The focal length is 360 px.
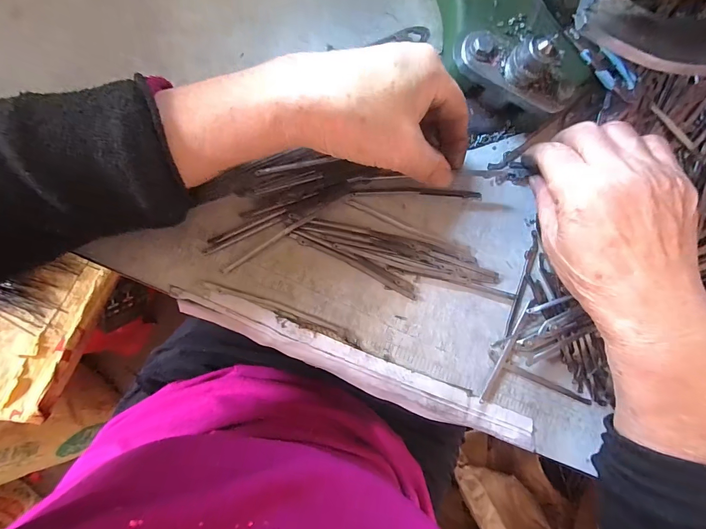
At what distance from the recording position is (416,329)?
25.0cm

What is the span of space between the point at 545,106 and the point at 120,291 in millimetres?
458

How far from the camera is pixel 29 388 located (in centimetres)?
38.5

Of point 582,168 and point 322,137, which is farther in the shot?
point 582,168

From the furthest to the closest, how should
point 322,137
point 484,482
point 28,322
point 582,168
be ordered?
1. point 484,482
2. point 28,322
3. point 582,168
4. point 322,137

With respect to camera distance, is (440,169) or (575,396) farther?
(575,396)

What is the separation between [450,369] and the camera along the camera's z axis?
0.253 meters

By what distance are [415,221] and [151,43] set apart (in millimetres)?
206

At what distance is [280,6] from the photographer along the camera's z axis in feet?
0.809

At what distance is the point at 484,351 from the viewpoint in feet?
0.845

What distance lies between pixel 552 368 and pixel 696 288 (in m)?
0.104

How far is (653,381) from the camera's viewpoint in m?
0.194

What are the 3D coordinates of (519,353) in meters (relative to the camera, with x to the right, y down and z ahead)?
(0.119, 0.063, 0.258)

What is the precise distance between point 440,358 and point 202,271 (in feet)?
0.558

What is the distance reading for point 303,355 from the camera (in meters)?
0.234

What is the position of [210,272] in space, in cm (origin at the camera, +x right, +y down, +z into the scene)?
(-9.0, 0.5, 22.8)

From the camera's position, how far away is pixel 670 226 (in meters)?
0.190

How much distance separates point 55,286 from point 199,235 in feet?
0.967

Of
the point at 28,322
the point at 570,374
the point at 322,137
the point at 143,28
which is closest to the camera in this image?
the point at 322,137

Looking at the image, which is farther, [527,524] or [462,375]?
[527,524]

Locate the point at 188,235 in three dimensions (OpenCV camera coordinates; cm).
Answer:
(-10.4, -1.9, 22.9)

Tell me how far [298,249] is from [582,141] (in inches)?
7.27

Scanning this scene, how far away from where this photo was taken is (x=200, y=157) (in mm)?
165
